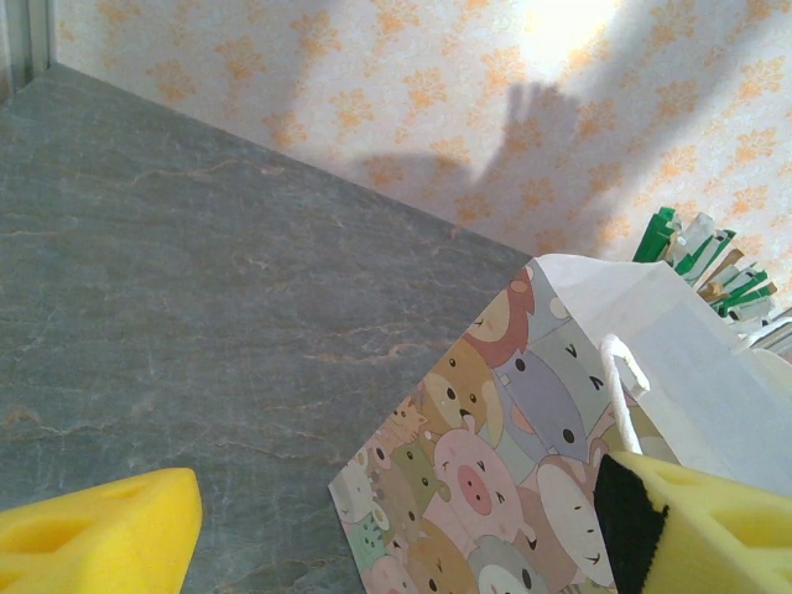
**Question:** How far does the white paper bag seen at (722, 411) sit from the gripper fingertips in centimetres? Return JSON.
**Answer:** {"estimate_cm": 24.3}

